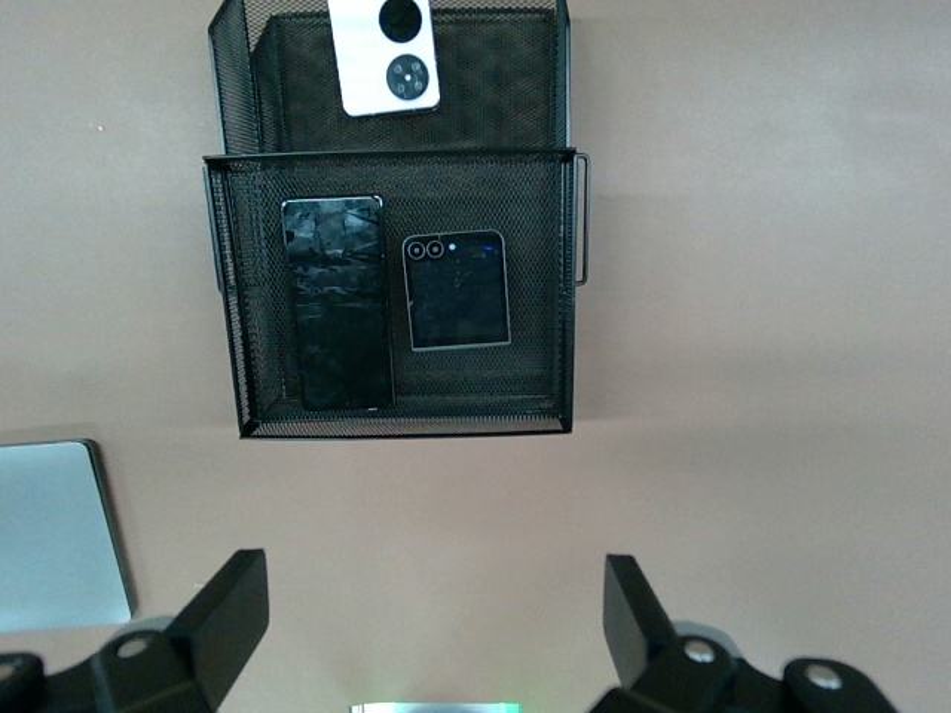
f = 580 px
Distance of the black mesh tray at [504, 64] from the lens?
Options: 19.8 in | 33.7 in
19.8 in

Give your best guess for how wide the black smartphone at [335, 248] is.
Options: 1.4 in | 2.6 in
2.6 in

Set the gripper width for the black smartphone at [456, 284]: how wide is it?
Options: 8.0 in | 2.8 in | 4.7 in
2.8 in

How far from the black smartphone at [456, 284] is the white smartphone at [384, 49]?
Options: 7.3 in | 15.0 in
7.3 in

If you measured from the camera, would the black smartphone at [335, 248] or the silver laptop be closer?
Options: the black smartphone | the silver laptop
the black smartphone

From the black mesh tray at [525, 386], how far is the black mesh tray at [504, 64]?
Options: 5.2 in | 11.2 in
11.2 in

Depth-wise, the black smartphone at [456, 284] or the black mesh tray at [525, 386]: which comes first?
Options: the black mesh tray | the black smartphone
the black smartphone

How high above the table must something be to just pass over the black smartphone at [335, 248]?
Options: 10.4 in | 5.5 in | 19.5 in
5.5 in

